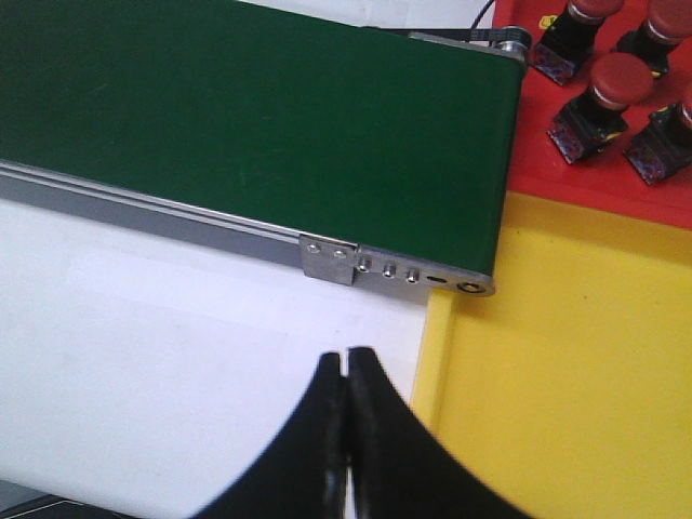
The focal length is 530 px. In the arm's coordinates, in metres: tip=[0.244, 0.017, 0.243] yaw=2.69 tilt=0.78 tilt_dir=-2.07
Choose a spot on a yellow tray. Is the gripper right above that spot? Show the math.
Yellow tray: at (554, 381)
Spot straight below the gripper: (339, 453)
Gap right in the image ≈ 0.136 m
Gap up in the image ≈ 0.041 m
Image right, in the arm's axes = (cos(yaw), sin(yaw)) = (cos(2.69), sin(2.69)) = (-0.900, 0.436)
Image up, in the arm's axes = (-sin(yaw), cos(yaw)) = (-0.436, -0.900)
Move = gap right × image right + gap up × image up = 0.136 × (-0.900, 0.436) + 0.041 × (-0.436, -0.900) = (-0.140, 0.022) m
Target = tip + move = (0.244, 0.017) + (-0.140, 0.022) = (0.104, 0.039) m
Length of the move = √((-0.140)² + 0.022²) = 0.142 m
Lined up (within 0.02 m)? 0.142 ≥ 0.02, so no
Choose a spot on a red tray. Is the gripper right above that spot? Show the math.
Red tray: at (603, 183)
Spot straight below the gripper: (339, 453)
Gap right in the image ≈ 0.195 m
Gap up in the image ≈ 0.181 m
Image right, in the arm's axes = (cos(yaw), sin(yaw)) = (cos(2.69), sin(2.69)) = (-0.900, 0.436)
Image up, in the arm's axes = (-sin(yaw), cos(yaw)) = (-0.436, -0.900)
Move = gap right × image right + gap up × image up = 0.195 × (-0.900, 0.436) + 0.181 × (-0.436, -0.900) = (-0.254, -0.078) m
Target = tip + move = (0.244, 0.017) + (-0.254, -0.078) = (-0.010, -0.061) m
Length of the move = √((-0.254)² + (-0.078)²) = 0.266 m
Lined up (within 0.02 m)? 0.266 ≥ 0.02, so no
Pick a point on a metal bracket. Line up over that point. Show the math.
Metal bracket: at (328, 260)
Spot straight below the gripper: (339, 453)
Gap right in the image ≈ -0.007 m
Gap up in the image ≈ 0.106 m
Image right, in the arm's axes = (cos(yaw), sin(yaw)) = (cos(2.69), sin(2.69)) = (-0.900, 0.436)
Image up, in the arm's axes = (-sin(yaw), cos(yaw)) = (-0.436, -0.900)
Move = gap right × image right + gap up × image up = -0.007 × (-0.900, 0.436) + 0.106 × (-0.436, -0.900) = (-0.040, -0.098) m
Target = tip + move = (0.244, 0.017) + (-0.040, -0.098) = (0.204, -0.081) m
Length of the move = √((-0.040)² + (-0.098)²) = 0.106 m
Lined up to begin with (within 0.02 m)? 0.106 ≥ 0.02, so no
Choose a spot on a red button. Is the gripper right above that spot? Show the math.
Red button: at (621, 76)
Spot straight below the gripper: (339, 453)
Gap right in the image ≈ 0.174 m
Gap up in the image ≈ 0.211 m
Image right, in the arm's axes = (cos(yaw), sin(yaw)) = (cos(2.69), sin(2.69)) = (-0.900, 0.436)
Image up, in the arm's axes = (-sin(yaw), cos(yaw)) = (-0.436, -0.900)
Move = gap right × image right + gap up × image up = 0.174 × (-0.900, 0.436) + 0.211 × (-0.436, -0.900) = (-0.249, -0.114) m
Target = tip + move = (0.244, 0.017) + (-0.249, -0.114) = (-0.005, -0.097) m
Length of the move = √((-0.249)² + (-0.114)²) = 0.274 m
Lined up (within 0.02 m)? 0.274 ≥ 0.02, so no
